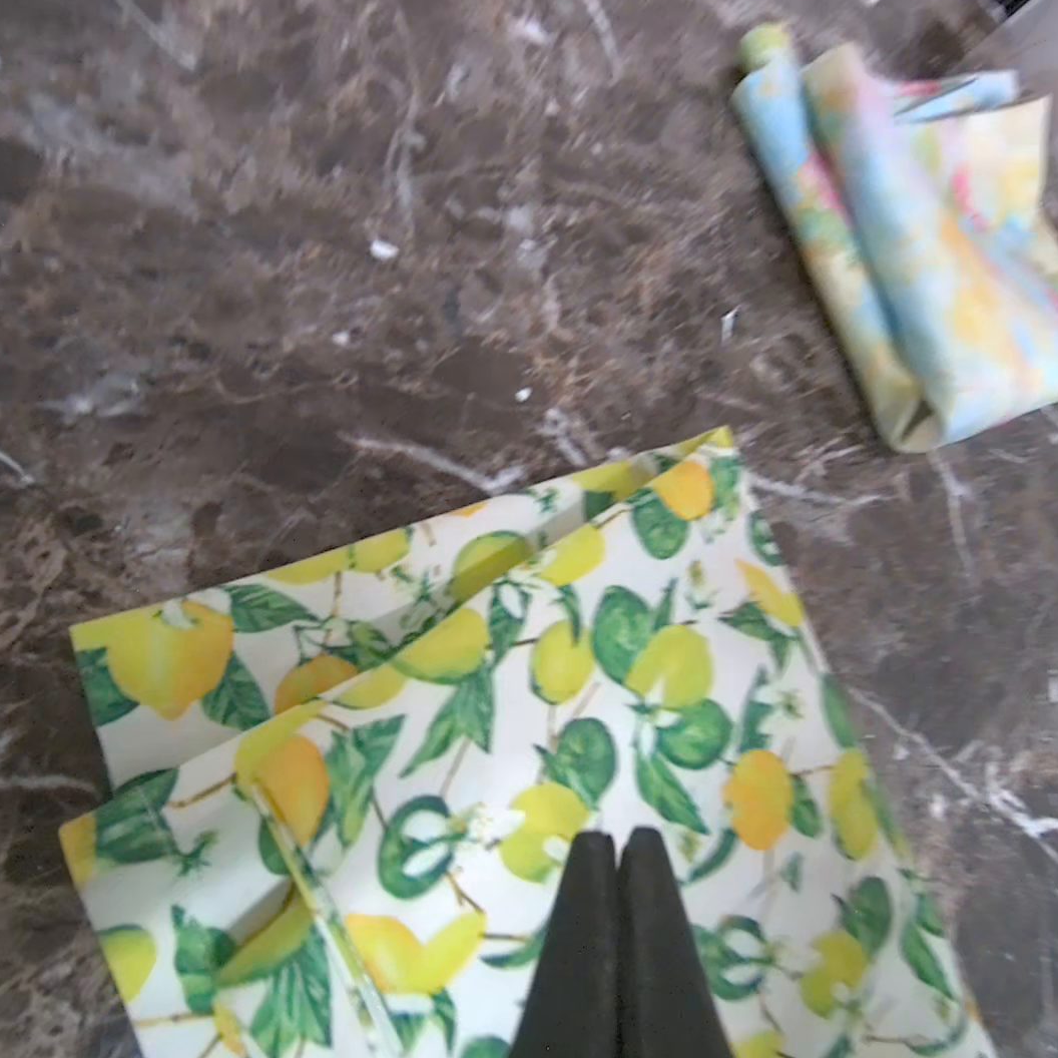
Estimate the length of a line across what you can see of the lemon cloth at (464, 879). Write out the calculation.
Actual span ≈ 18.9 cm
Endpoints: (116, 986), (863, 757)
Span in the image = √((863 - 116)² + (986 - 757)²) = 781 px
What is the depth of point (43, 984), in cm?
12.6
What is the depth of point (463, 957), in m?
0.146
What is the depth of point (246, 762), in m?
0.135
